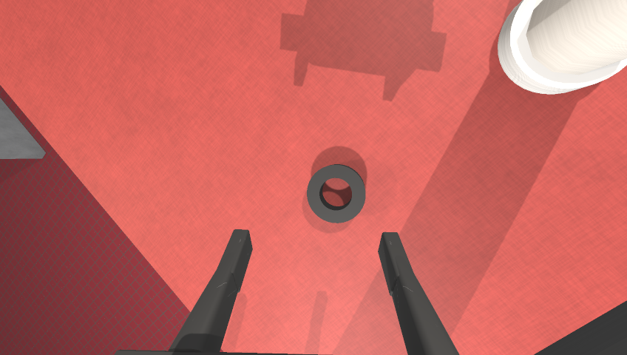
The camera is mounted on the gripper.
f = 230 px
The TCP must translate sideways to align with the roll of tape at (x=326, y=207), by 10 millimetres to the right.
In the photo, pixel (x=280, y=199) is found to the left of the gripper.
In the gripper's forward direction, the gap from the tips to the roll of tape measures 86 millimetres.
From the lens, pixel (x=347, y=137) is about 234 millimetres away.
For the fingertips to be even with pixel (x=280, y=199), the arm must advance 112 millimetres.
